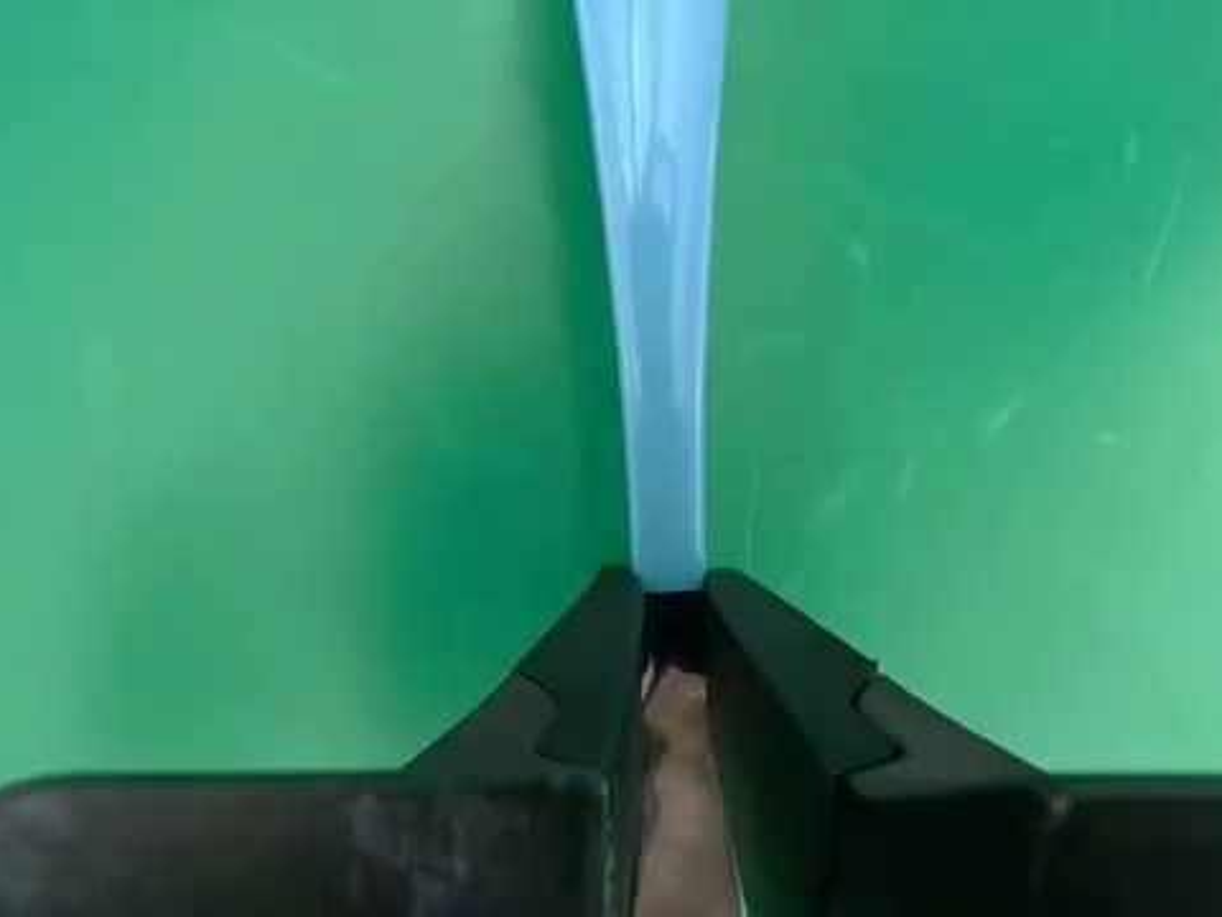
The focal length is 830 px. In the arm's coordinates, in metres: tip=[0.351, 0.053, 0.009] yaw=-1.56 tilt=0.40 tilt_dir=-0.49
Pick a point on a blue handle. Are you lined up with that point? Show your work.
Blue handle: pixel (673, 566)
Where the gripper would land: (659, 595)
Offset right in the image ≈ -0.001 m
Offset up in the image ≈ 0.006 m
Image right, in the arm's axes = (cos(yaw), sin(yaw)) = (cos(-1.56), sin(-1.56)) = (0.011, -1.000)
Image up, in the arm's axes = (-sin(yaw), cos(yaw)) = (1.000, 0.011)
Move = offset right · image right + offset up · image up = -0.001 · (0.011, -1.000) + 0.006 · (1.000, 0.011) = (0.006, 0.001) m
Target = tip + move = (0.351, 0.053) + (0.006, 0.001) = (0.357, 0.054) m
Length of the move = √(0.006² + 0.001²) = 0.006 m
Lined up (within 0.02 m)? 0.006 < 0.02, so yes
